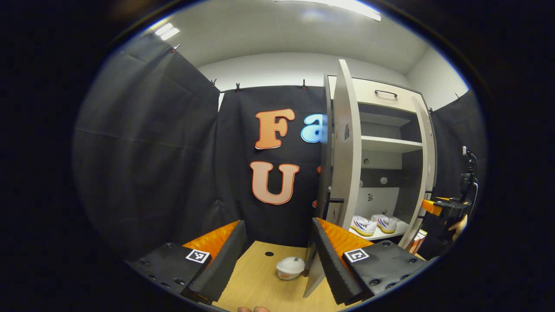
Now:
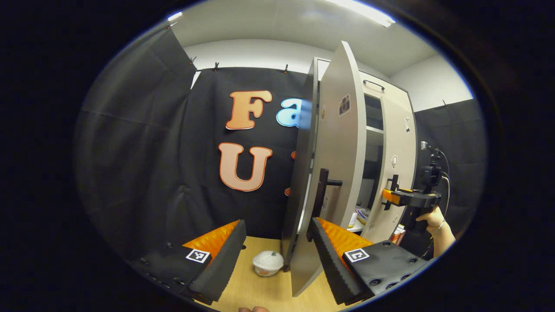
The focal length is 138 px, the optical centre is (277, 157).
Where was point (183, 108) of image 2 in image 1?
[213, 129]
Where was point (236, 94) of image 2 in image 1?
[261, 115]
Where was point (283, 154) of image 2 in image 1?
[310, 170]
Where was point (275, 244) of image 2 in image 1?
[301, 251]
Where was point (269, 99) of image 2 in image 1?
[292, 117]
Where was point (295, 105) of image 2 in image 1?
[317, 121]
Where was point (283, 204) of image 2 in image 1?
[312, 216]
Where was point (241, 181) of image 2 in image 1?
[272, 196]
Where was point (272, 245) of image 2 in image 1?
[299, 252]
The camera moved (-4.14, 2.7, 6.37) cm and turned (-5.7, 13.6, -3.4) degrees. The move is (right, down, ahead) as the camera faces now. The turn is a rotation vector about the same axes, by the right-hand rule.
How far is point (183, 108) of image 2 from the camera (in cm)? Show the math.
Match in image 1: (213, 129)
Lens distortion: too large to triangulate
Depth ≈ 88.1 cm
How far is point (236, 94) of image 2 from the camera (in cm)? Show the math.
Match in image 1: (261, 115)
Lens distortion: too large to triangulate
Depth ≈ 93.6 cm
